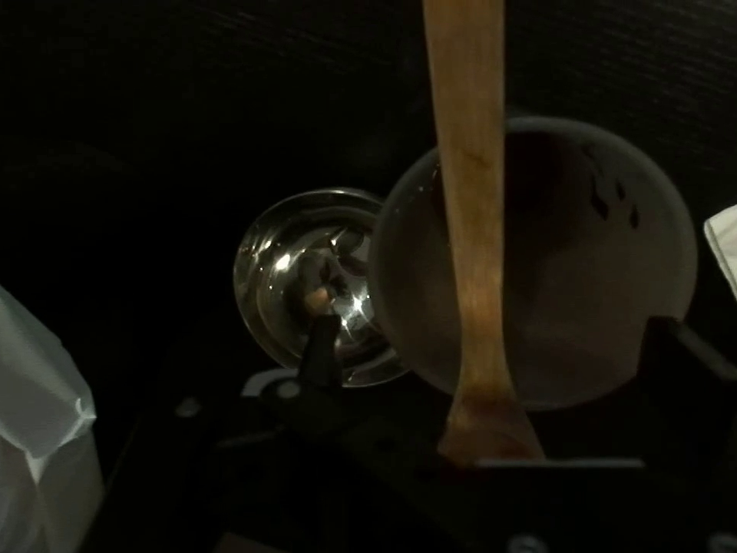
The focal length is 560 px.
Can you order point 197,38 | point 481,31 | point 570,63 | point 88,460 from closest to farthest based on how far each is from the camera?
point 481,31
point 88,460
point 570,63
point 197,38

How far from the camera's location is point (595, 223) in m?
0.230

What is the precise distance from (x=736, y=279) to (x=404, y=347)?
24.7 centimetres

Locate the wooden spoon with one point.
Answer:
(478, 231)

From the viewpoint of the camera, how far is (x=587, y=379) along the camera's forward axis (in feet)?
0.609

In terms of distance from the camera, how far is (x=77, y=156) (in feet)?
1.234

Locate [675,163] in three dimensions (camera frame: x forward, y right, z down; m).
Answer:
(0.312, 0.173, -0.063)

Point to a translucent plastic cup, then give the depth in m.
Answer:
[608,299], 0.204 m

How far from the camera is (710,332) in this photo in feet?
1.139

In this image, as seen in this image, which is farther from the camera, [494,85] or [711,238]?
[711,238]

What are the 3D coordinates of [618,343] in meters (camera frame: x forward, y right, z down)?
(0.187, 0.084, 0.023)

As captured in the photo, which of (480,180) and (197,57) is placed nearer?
(480,180)

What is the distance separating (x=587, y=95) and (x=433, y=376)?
203mm

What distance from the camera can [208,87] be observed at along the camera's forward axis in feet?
1.124

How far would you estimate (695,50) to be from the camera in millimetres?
289

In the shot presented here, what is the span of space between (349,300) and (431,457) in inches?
9.99

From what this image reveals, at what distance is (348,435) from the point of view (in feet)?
0.307

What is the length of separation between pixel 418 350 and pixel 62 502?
0.128 meters

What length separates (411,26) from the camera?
1.013 ft
